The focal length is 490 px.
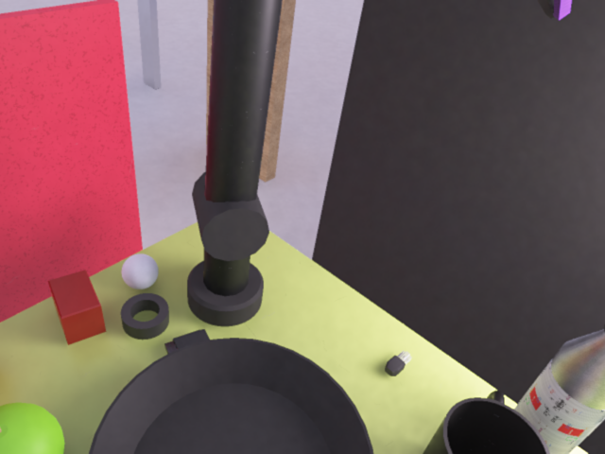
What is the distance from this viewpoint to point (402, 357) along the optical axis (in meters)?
0.554

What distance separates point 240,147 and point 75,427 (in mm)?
304

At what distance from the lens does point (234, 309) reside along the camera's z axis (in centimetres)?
54.8

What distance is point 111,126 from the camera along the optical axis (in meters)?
0.849

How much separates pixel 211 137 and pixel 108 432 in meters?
0.273

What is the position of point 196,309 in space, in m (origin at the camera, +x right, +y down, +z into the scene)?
(-0.123, 0.095, 0.560)

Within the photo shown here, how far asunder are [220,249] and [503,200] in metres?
0.465

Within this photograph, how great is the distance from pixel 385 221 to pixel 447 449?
22.25 inches

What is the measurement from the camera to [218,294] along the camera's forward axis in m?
0.556

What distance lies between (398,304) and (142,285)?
1.863 ft

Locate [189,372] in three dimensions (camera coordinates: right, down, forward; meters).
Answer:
(-0.114, 0.146, 0.489)

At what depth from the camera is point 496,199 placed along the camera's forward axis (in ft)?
2.474

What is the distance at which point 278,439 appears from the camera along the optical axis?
469mm

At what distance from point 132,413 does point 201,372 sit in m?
0.077

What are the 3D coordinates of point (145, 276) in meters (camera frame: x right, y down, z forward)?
(-0.185, 0.058, 0.568)

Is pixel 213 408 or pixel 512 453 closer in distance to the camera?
pixel 512 453

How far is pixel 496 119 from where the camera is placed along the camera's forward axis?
704 mm

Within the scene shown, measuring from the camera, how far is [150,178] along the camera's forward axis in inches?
87.75

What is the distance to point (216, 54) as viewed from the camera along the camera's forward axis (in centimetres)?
39.3
